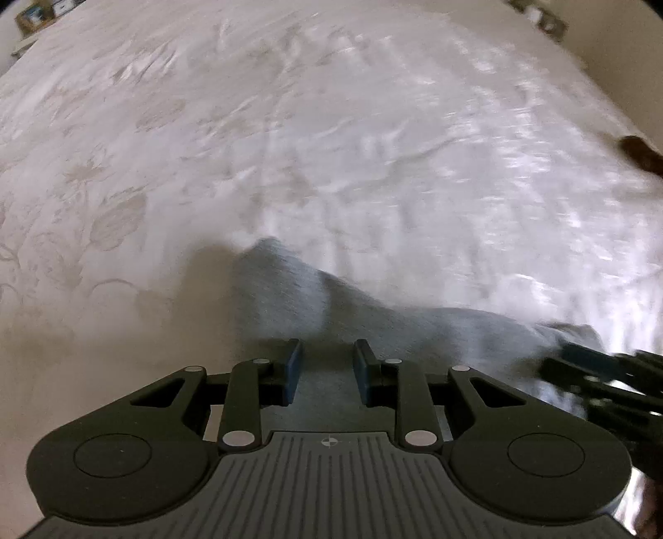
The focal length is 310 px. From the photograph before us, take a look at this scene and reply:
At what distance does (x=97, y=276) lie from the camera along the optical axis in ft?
0.490

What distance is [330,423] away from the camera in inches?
5.32

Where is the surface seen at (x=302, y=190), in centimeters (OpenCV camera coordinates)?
(-2.0, -5.4, 19.0)

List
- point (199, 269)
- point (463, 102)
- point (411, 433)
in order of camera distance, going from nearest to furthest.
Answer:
point (411, 433)
point (199, 269)
point (463, 102)

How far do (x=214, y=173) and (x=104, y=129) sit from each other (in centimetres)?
13.1

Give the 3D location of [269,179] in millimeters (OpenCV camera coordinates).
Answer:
(-42, -62, 190)

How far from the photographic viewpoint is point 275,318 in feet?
0.495

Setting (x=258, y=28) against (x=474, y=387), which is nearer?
(x=474, y=387)

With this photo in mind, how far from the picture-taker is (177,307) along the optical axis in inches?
6.03

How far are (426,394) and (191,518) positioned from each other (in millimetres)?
66

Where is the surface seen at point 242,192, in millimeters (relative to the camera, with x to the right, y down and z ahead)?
(-58, -53, 183)

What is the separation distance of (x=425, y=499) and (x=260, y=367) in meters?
0.069

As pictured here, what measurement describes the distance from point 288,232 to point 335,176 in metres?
0.054

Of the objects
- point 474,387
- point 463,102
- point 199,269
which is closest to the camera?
point 474,387

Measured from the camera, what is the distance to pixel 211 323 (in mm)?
154

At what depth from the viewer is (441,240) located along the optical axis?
19.0 cm

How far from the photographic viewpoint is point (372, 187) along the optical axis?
0.198 metres

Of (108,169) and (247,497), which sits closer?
(247,497)

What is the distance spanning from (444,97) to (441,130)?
4.5cm

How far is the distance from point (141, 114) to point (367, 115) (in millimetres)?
193

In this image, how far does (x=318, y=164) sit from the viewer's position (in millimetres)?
199

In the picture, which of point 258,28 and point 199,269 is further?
point 258,28

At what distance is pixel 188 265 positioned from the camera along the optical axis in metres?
0.162
